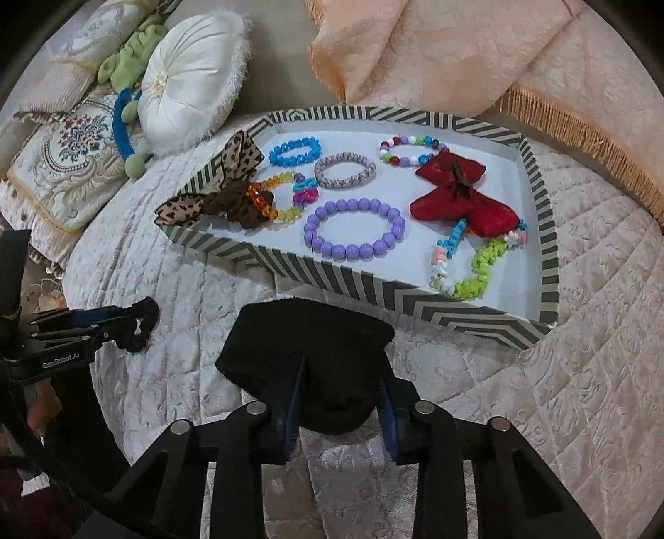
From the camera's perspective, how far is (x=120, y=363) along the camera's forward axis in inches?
6.54

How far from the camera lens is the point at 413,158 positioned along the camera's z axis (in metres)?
0.21

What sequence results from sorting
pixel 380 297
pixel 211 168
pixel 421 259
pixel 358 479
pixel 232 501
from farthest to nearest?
1. pixel 211 168
2. pixel 421 259
3. pixel 380 297
4. pixel 358 479
5. pixel 232 501

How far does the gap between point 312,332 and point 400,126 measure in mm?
256

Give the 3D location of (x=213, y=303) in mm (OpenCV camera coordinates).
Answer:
(-92, 7, 179)

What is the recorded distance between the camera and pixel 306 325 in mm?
127

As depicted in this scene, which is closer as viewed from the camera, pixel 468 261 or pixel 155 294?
pixel 468 261

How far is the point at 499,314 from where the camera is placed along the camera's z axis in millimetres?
99

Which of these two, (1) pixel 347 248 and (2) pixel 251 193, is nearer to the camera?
(1) pixel 347 248

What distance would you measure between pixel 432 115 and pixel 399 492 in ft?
1.06

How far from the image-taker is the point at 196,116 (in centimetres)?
34.9

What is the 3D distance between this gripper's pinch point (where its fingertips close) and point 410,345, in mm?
43

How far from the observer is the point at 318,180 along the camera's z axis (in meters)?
0.22

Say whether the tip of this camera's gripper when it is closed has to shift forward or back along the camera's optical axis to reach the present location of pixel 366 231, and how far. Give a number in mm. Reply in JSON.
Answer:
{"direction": "forward", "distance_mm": 52}

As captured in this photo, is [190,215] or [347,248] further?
[190,215]

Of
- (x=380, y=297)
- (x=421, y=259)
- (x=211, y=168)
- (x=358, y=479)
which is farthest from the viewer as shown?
(x=211, y=168)

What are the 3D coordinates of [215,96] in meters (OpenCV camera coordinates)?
(-0.220, -0.367, 0.330)

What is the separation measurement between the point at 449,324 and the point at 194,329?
17.2 centimetres

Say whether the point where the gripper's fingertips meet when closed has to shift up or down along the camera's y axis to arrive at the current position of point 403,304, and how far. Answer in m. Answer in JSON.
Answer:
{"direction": "up", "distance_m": 0.031}

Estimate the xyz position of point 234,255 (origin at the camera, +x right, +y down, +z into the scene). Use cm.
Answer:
(-7.5, -2.9, 18.0)

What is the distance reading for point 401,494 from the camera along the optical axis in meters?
0.09

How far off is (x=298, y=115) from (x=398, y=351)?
0.32 meters

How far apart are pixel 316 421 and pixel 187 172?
1.360ft

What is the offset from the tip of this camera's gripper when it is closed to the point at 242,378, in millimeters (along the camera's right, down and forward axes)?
(-53, 11, 4)

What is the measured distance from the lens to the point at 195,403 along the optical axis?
5.43 inches

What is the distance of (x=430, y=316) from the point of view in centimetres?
13.1

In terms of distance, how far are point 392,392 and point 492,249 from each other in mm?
124
